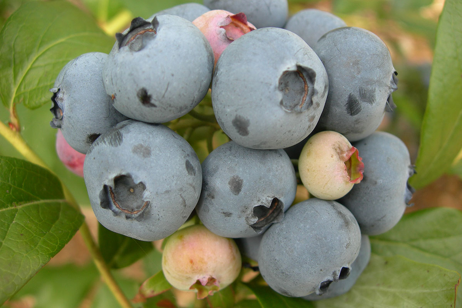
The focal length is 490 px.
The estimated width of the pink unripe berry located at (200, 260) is 0.4 inches.
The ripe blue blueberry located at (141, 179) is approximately 0.6 inches in width.
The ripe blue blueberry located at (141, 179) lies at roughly 2.3 inches from the camera.
